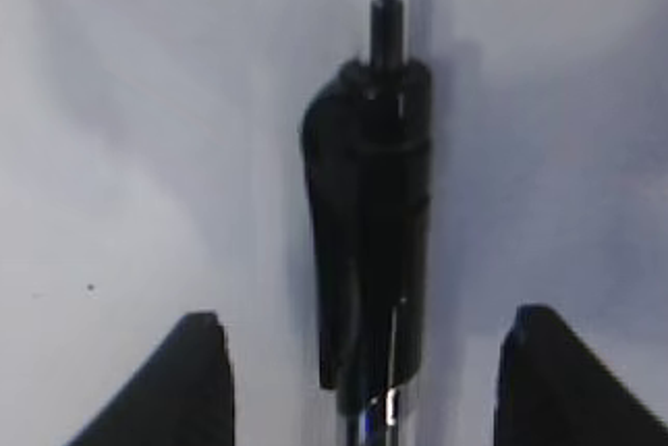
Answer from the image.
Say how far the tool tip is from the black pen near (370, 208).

16 mm.

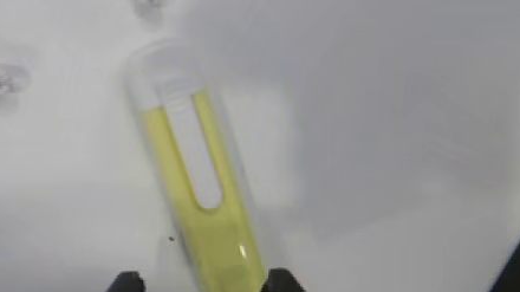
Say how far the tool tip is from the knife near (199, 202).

19 mm.

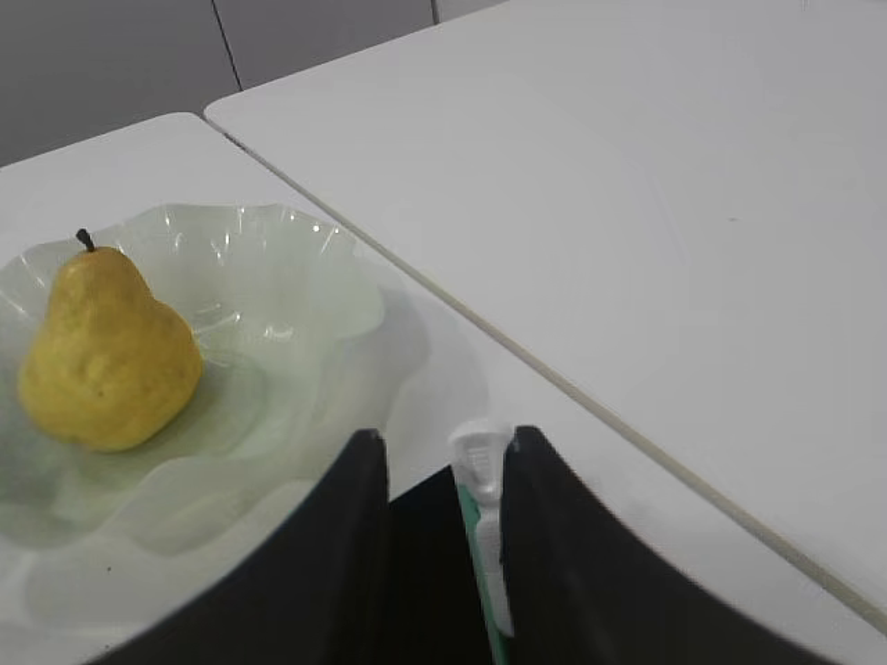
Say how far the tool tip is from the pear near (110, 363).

218 mm.

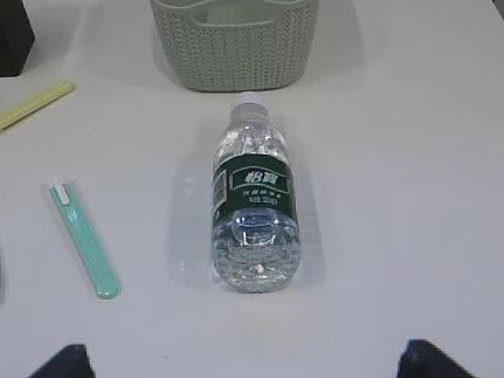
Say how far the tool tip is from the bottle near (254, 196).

266 mm.

